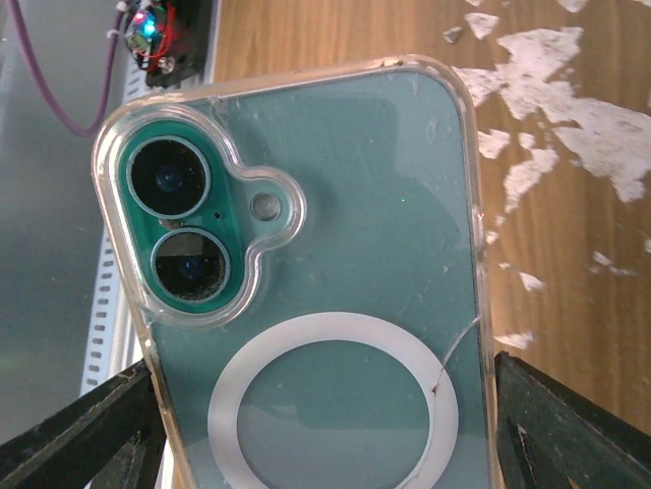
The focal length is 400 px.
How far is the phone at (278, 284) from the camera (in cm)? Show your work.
Real size ~ 7.2 cm
Endpoints: (127, 296), (484, 269)
Size in the image = sqrt((484 - 127)**2 + (296 - 269)**2) = 358 px
Depth = focal length * real size / size in the image = 400 * 7.2 / 358 = 8.0 cm
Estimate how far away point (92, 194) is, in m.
0.385
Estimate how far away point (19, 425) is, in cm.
38.7
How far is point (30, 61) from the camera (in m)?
0.552
